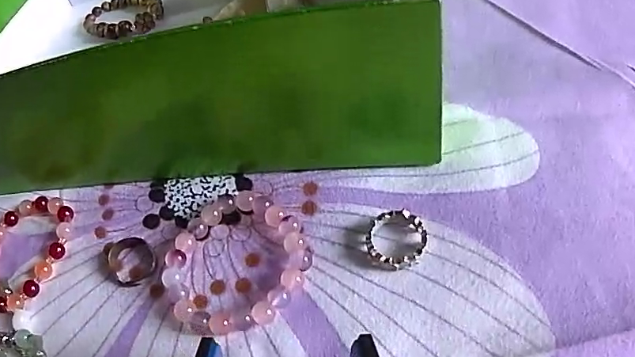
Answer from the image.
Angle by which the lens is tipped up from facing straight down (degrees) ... 41
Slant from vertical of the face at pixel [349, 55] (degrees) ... 1
